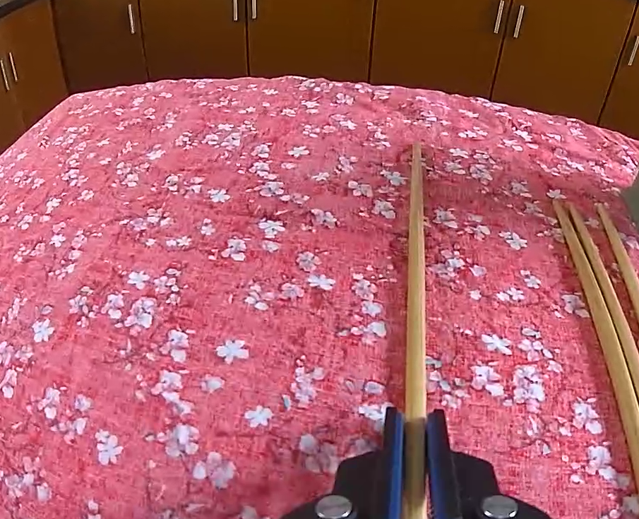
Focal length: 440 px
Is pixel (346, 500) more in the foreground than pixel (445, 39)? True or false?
true
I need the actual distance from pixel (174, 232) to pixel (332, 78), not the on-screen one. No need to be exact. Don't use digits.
one hundred twenty-six centimetres
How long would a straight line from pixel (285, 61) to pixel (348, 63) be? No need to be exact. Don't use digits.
twenty centimetres
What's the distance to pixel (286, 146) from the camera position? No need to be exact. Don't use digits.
twenty-five centimetres
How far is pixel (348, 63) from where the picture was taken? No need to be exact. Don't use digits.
one hundred twenty-seven centimetres
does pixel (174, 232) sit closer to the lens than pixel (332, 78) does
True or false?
true
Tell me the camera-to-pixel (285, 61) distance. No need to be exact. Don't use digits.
one hundred thirty centimetres
